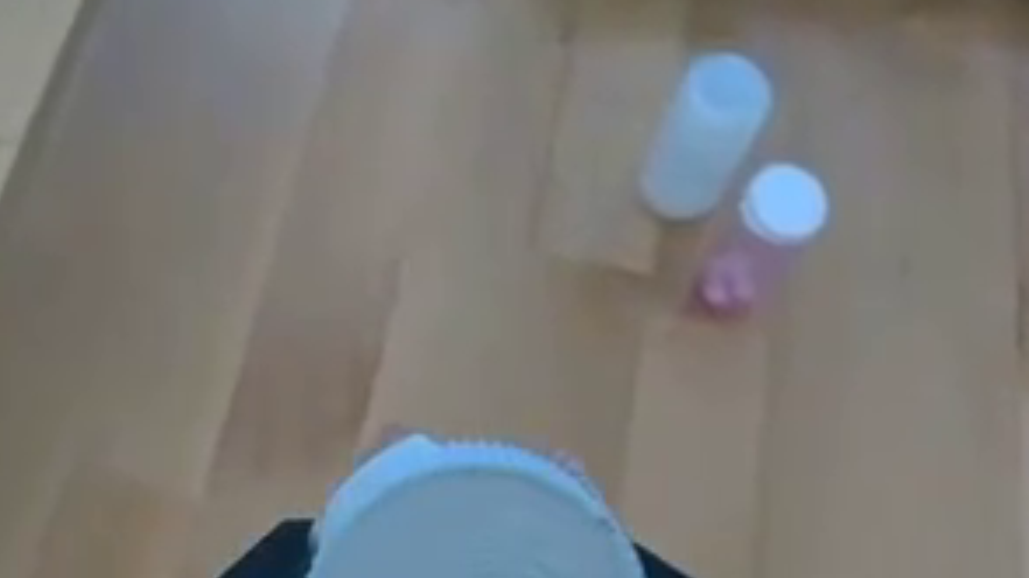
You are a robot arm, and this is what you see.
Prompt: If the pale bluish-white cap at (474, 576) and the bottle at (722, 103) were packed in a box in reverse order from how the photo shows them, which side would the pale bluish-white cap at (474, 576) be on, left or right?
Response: Right

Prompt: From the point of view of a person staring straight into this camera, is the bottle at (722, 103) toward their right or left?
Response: Left

